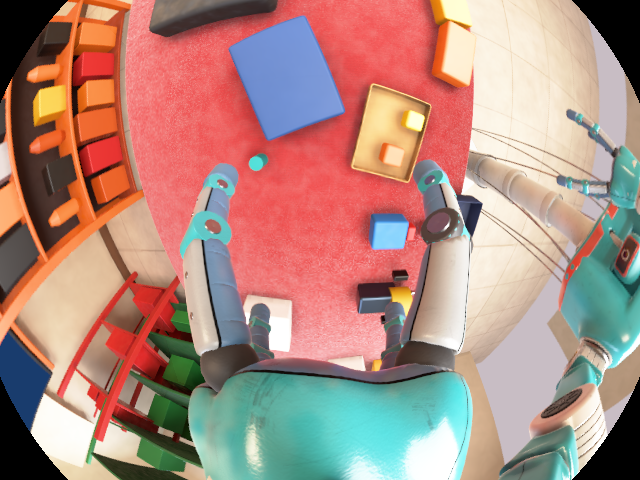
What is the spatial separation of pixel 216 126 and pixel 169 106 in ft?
0.603

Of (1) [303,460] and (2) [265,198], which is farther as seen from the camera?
(2) [265,198]

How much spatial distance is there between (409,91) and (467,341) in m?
3.732

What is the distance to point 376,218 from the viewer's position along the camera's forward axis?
1.807 ft

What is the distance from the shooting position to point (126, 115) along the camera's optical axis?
973 millimetres

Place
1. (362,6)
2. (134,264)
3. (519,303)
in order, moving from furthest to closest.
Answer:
(519,303) → (134,264) → (362,6)

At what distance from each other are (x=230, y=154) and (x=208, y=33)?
1.227ft

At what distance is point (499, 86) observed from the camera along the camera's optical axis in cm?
83.3

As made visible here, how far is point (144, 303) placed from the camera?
1.520m

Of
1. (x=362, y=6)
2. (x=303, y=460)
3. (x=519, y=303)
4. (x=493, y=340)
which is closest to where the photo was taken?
(x=303, y=460)

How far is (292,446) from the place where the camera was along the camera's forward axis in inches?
0.75

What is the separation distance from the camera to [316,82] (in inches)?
12.53

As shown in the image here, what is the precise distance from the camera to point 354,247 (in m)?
0.648

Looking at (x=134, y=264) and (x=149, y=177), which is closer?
(x=149, y=177)

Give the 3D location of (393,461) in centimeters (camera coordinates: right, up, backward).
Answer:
(1.2, -3.5, -1.8)

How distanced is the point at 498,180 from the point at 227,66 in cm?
100.6

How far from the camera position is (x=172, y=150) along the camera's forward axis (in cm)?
47.8

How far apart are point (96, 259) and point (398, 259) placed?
9.468ft

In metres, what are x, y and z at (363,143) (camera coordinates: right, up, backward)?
(0.108, 0.240, -0.476)

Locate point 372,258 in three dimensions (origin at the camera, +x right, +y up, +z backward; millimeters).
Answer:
(172, -61, -670)

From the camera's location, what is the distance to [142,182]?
0.525 metres

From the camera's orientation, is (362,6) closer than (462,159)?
Yes

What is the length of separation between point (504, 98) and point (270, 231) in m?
1.877
